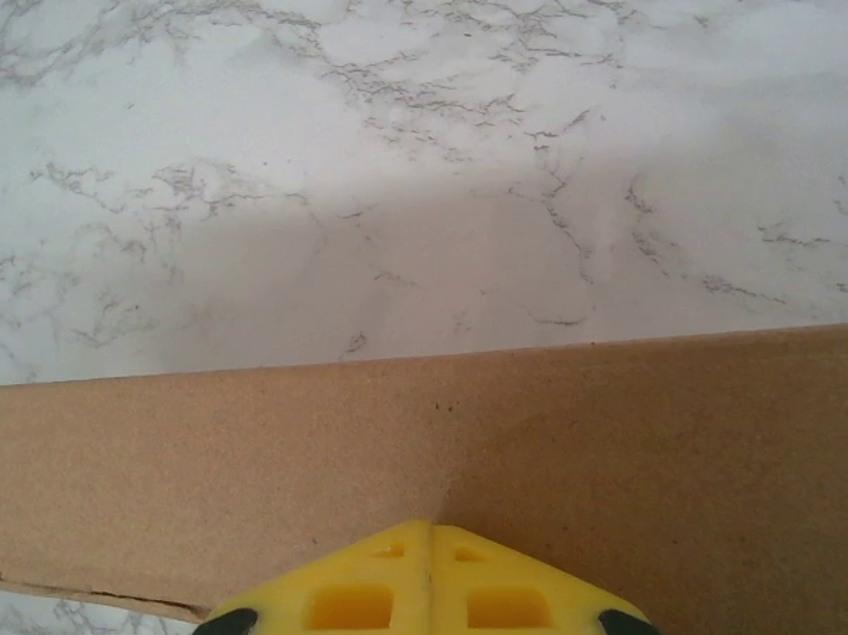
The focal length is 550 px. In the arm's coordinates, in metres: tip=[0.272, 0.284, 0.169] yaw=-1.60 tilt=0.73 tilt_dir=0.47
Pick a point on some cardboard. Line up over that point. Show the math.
Cardboard: at (694, 475)
Going straight down, the gripper lands at: (578, 490)
Offset right in the picture ≈ 0.043 m
Offset up in the picture ≈ 0.013 m
Picture right, in the arm's axes = (cos(yaw), sin(yaw)) = (cos(-1.60), sin(-1.60)) = (-0.029, -1.000)
Picture up, in the arm's axes = (-sin(yaw), cos(yaw)) = (1.000, -0.029)
Move = offset right × picture right + offset up × picture up = 0.043 × (-0.029, -1.000) + 0.013 × (1.000, -0.029) = (0.012, -0.043) m
Goal = tip + move = (0.272, 0.284) + (0.012, -0.043) = (0.284, 0.241) m
Distance to move = √(0.012² + (-0.043)²) = 0.045 m
Lined up before the move (within 0.02 m)? 0.045 ≥ 0.02, so no
